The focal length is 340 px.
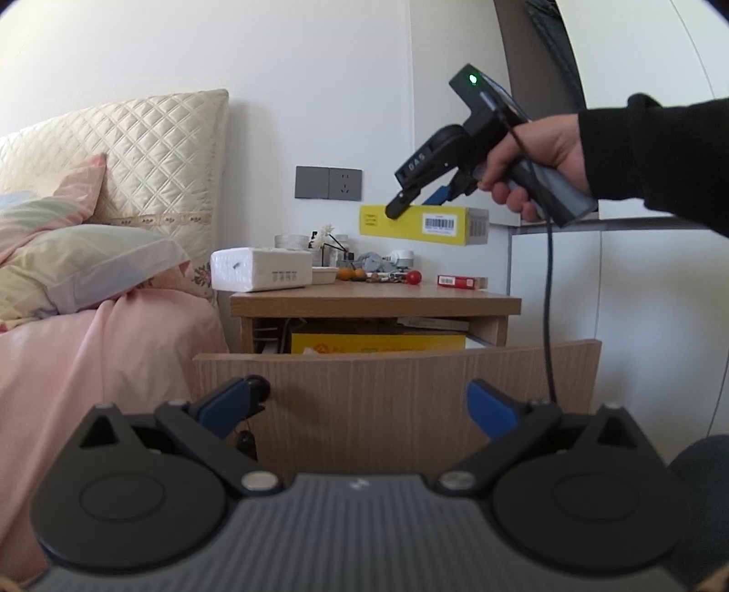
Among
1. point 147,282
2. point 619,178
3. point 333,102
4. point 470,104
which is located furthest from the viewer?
point 333,102

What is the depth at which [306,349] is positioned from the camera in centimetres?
41.6

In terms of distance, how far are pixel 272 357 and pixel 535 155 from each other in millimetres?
276

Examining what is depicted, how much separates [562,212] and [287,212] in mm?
683

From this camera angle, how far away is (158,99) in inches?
23.37

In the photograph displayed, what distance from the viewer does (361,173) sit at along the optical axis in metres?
0.84

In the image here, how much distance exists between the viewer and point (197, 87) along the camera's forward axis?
2.298 ft

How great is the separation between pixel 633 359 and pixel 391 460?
59.0 cm

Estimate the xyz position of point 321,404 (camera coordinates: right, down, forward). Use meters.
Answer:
(-0.031, 0.078, 0.247)

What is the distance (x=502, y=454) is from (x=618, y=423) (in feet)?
0.13

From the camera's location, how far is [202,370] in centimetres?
22.7

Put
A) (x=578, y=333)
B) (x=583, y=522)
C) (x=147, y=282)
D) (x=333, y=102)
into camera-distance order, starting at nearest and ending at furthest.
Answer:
(x=583, y=522)
(x=147, y=282)
(x=578, y=333)
(x=333, y=102)

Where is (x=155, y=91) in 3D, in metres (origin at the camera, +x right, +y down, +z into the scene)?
(-0.575, -0.587, 0.668)

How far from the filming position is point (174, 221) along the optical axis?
61.9 cm

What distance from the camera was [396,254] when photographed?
824mm

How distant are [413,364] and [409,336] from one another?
0.772 ft

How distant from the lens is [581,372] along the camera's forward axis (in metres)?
0.29

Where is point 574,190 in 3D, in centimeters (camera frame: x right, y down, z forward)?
(18.4, -9.7, 23.9)

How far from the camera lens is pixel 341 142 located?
81.5cm

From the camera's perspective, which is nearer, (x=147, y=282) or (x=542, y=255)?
(x=147, y=282)

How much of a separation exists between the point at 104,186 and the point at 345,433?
2.456ft
